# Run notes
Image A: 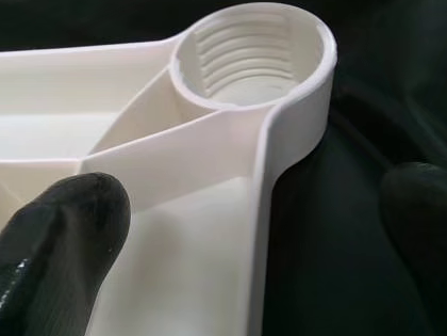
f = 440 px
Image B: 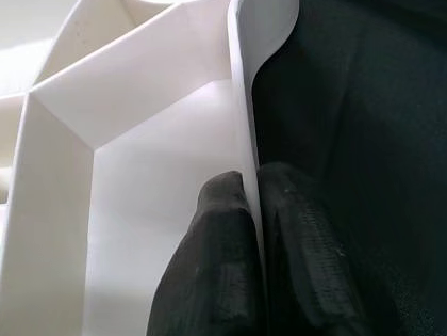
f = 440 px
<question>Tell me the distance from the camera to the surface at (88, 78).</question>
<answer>121 millimetres.</answer>
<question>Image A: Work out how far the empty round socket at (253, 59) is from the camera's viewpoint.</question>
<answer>152 millimetres.</answer>
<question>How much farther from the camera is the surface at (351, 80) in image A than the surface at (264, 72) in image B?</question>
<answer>21 millimetres.</answer>
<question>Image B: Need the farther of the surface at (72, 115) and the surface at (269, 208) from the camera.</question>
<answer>The surface at (72, 115).</answer>
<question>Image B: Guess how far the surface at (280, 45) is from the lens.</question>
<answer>134 millimetres.</answer>
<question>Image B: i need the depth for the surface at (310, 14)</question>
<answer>132 millimetres.</answer>
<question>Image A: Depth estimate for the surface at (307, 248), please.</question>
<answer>122 millimetres.</answer>
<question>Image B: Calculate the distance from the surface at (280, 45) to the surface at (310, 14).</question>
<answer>13 millimetres.</answer>
